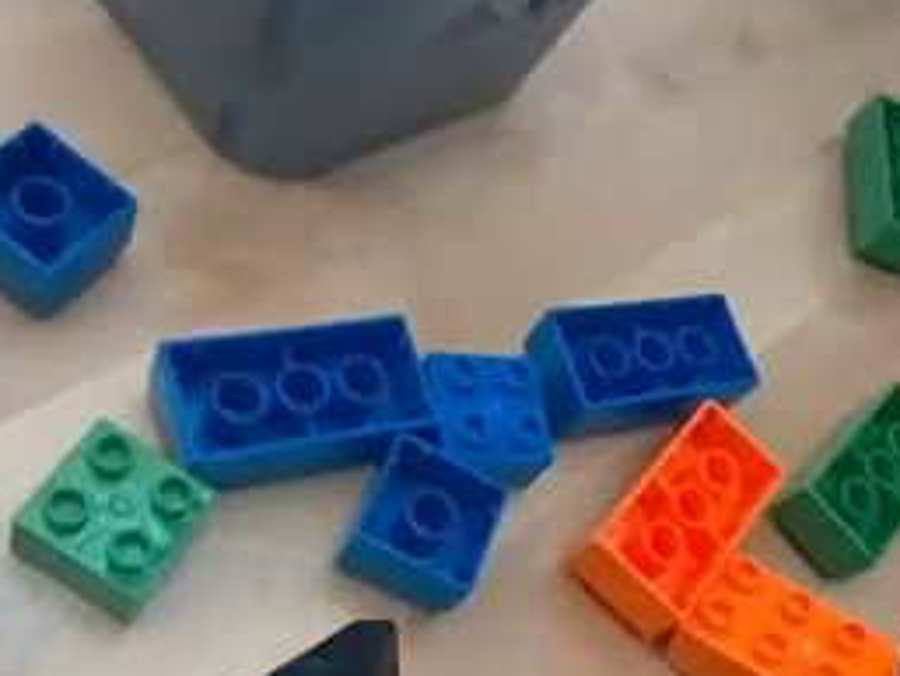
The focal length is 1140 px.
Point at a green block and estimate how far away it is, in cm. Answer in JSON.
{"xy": [120, 516], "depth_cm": 25.3}
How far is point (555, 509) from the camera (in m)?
0.323
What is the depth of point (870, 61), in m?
0.481
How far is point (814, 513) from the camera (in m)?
0.338
